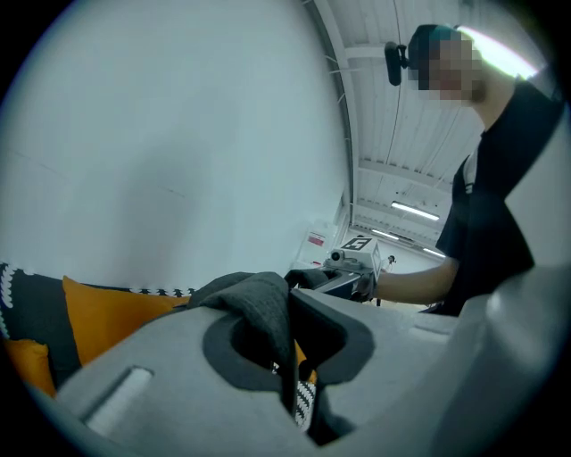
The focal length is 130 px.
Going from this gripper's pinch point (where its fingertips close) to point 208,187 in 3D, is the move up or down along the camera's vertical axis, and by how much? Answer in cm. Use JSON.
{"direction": "up", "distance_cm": 21.0}

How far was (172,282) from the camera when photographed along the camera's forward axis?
0.428 meters

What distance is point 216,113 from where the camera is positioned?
38.7cm

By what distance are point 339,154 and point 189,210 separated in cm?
210.2

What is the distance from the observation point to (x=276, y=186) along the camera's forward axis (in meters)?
0.842

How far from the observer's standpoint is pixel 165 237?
382 millimetres

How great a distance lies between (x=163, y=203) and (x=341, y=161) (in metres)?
2.332

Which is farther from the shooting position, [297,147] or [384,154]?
[384,154]

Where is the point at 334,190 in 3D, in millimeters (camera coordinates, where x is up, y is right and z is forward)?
(603, 786, 2091)

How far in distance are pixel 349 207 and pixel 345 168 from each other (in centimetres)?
235.6

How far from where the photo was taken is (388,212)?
353.0 centimetres

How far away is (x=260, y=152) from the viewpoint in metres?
0.641

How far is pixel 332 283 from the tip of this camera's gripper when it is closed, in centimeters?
11.0

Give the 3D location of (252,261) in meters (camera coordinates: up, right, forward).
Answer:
(-0.229, -0.225, 0.860)

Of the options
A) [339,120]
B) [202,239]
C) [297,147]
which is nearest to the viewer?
[202,239]

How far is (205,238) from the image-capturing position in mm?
531

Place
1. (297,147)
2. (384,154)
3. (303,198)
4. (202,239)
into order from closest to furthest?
1. (202,239)
2. (297,147)
3. (303,198)
4. (384,154)

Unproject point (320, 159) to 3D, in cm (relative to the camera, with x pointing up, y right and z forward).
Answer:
(71.8, 36.5, 130.6)

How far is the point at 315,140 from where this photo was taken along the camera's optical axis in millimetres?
1097

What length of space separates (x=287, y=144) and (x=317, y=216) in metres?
1.080

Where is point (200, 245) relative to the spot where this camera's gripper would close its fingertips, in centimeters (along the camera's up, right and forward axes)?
(-2.2, -37.3, 40.5)

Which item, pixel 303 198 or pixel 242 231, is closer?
pixel 242 231

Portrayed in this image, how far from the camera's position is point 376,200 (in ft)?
11.627

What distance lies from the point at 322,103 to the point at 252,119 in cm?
97.1

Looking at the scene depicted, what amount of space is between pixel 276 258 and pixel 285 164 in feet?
2.430

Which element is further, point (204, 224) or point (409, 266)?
point (409, 266)

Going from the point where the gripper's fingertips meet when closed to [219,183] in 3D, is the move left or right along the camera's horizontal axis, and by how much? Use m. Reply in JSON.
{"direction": "left", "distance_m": 0.287}
